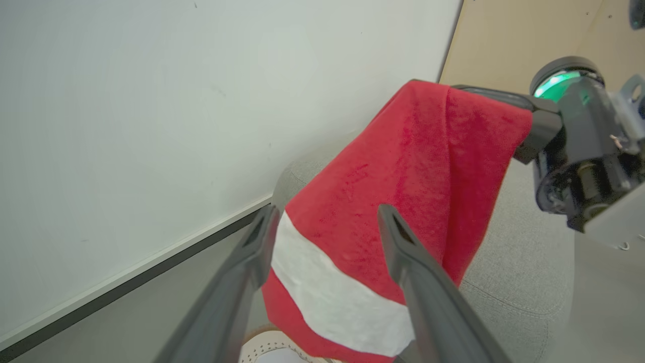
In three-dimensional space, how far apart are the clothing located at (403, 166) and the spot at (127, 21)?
54 cm.

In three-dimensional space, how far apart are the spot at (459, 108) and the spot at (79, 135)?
59 cm.

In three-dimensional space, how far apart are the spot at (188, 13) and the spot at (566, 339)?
118 cm.

